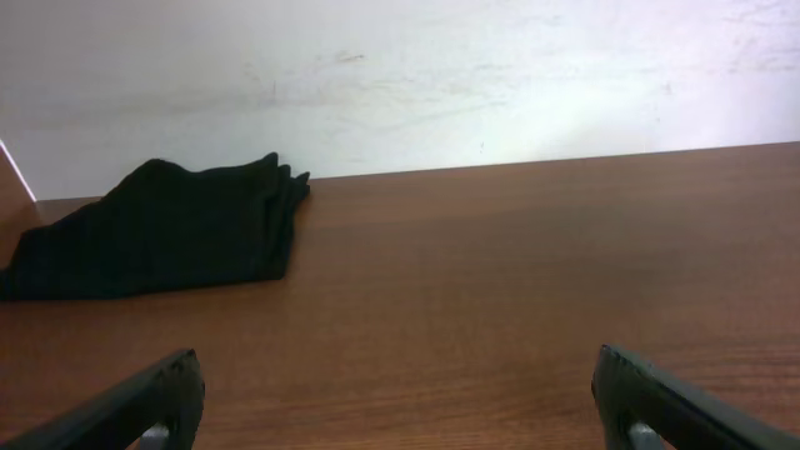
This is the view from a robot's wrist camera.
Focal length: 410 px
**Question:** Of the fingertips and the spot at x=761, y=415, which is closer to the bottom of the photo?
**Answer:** the spot at x=761, y=415

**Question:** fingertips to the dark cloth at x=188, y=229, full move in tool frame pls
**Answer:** 0.248 meters left, 0.138 meters down, 0.348 meters forward

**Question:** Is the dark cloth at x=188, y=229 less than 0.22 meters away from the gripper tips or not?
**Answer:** nope

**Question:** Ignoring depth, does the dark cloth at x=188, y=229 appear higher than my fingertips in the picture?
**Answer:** yep

